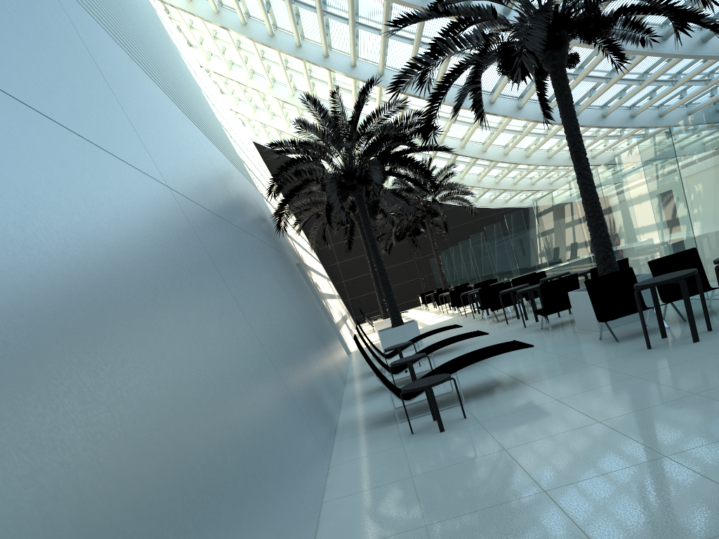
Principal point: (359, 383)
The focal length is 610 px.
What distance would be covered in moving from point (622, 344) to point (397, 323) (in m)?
8.10

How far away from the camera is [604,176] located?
1169cm

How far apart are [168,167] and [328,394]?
3946 millimetres

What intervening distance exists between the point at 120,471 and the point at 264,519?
1.40m

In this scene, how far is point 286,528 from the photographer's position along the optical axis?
13.0 ft

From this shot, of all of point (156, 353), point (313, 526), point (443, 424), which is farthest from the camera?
point (443, 424)

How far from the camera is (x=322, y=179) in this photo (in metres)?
20.6

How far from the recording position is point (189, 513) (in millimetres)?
2772

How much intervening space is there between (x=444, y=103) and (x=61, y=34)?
17496 millimetres

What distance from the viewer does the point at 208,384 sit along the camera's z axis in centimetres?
401

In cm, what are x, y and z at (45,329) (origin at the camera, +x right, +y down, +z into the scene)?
(-124, -21, 242)

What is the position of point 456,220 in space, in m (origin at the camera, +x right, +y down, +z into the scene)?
(6.21, -10.51, 39.37)

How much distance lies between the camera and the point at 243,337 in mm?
5796

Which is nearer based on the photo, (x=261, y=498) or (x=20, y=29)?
(x=261, y=498)

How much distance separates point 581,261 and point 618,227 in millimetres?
2413

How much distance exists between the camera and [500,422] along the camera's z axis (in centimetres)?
608

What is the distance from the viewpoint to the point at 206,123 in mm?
14171

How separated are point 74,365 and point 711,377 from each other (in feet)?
17.1

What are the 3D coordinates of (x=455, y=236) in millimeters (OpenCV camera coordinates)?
(6184, -9503, 39499)

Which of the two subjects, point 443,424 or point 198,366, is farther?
point 443,424

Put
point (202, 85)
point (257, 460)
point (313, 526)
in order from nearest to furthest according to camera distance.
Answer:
point (257, 460) → point (313, 526) → point (202, 85)

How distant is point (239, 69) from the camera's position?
2620cm

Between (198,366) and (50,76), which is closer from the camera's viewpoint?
(198,366)
